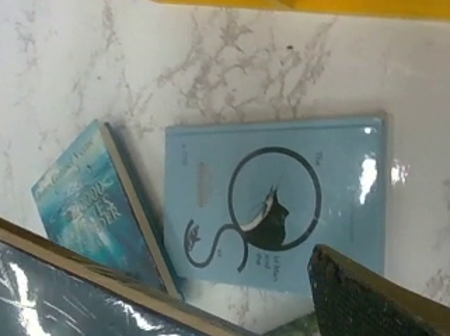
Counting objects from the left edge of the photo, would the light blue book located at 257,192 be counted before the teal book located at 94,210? no
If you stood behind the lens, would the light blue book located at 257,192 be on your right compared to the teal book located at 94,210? yes
